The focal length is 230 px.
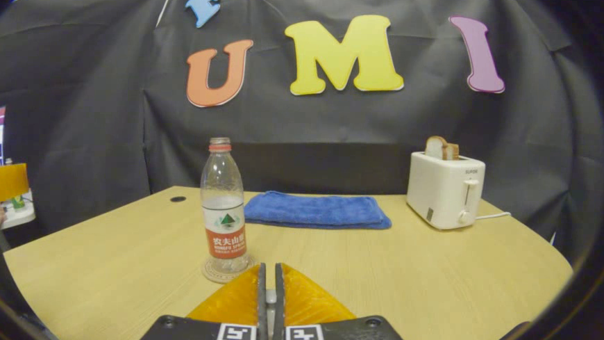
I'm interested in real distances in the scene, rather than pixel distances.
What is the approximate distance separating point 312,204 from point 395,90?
0.46 m

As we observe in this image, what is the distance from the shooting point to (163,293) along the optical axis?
23.2 cm

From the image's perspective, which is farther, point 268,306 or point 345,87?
point 345,87

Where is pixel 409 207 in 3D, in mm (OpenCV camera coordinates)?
(309, 120, 581)

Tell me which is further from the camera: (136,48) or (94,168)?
(136,48)

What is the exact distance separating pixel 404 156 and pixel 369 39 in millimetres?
439

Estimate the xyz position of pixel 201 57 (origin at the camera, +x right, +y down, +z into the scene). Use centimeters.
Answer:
(-43.0, -57.2, 80.3)

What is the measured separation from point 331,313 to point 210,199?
9.76 inches

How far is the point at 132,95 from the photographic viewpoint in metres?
0.77

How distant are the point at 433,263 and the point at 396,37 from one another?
0.70 metres

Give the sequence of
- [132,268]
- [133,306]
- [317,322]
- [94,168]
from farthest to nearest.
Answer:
[94,168]
[132,268]
[133,306]
[317,322]

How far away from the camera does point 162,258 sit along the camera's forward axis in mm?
324

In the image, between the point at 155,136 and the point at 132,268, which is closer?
the point at 132,268

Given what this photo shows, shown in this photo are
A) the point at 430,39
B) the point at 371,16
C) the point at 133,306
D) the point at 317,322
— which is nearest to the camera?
the point at 317,322

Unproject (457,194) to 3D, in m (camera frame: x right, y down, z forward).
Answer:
(0.327, 0.058, 0.382)

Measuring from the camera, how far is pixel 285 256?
1.234ft

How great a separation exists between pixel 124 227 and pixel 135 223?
0.04 m

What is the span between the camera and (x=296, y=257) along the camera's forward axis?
370mm

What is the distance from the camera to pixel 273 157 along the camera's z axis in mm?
742

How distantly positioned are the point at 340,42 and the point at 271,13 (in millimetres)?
348

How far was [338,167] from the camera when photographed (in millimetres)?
697

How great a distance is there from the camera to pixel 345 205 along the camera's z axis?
57.2 centimetres

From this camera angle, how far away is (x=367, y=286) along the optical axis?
0.28 m
